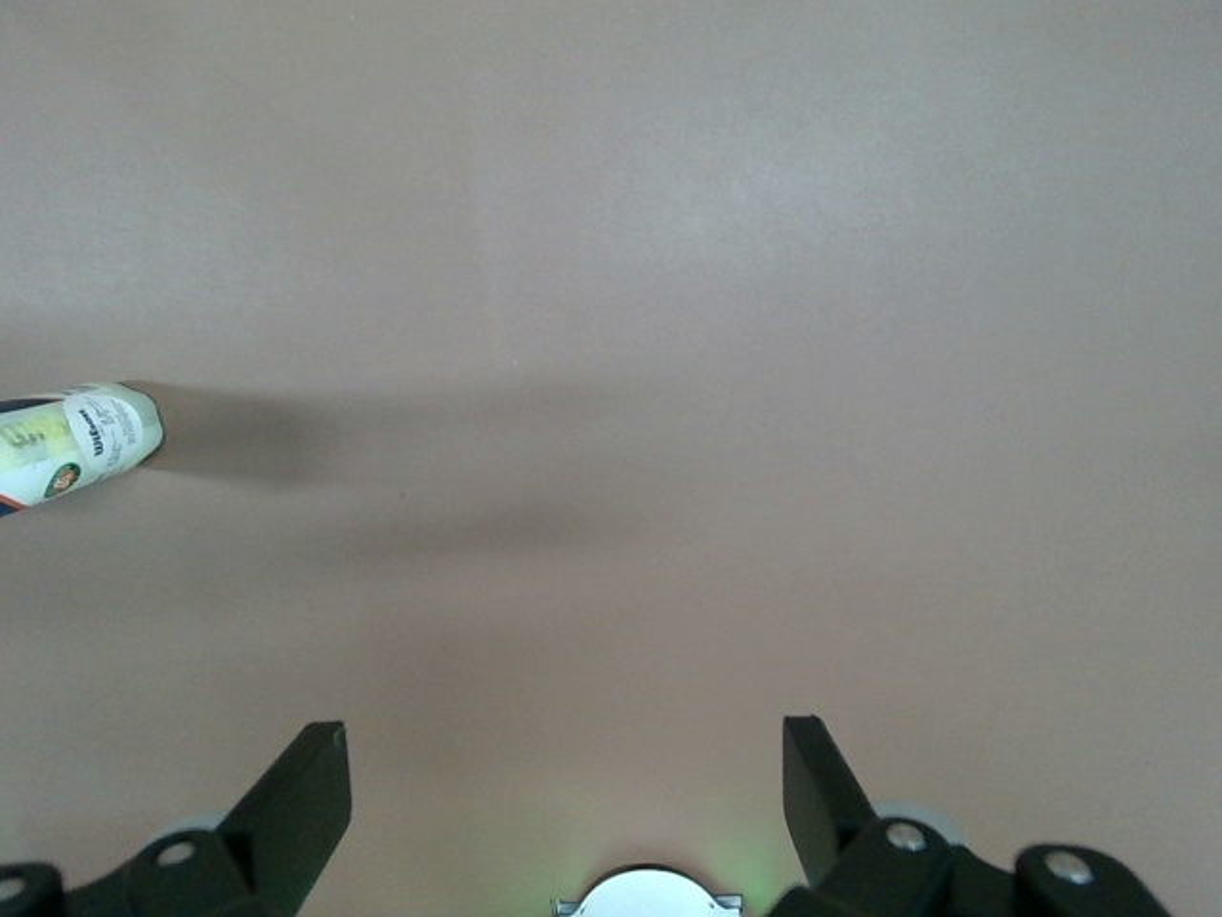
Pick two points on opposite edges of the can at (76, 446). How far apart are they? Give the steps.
Physical size ~ 6.8 cm
Endpoints: (65, 392), (85, 486)
Apparent size = sqrt((85 - 65)**2 + (486 - 392)**2) = 96 px
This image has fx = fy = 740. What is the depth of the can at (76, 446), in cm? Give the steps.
Distance from the camera = focal length * physical size / apparent size = 740 * 6.8 / 96 = 52.4 cm
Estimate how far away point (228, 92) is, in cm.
54.9
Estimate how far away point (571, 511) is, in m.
0.627
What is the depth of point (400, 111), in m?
0.551
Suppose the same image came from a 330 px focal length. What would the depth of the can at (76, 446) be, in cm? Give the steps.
Distance from the camera = focal length * physical size / apparent size = 330 * 6.8 / 96 = 23.4 cm
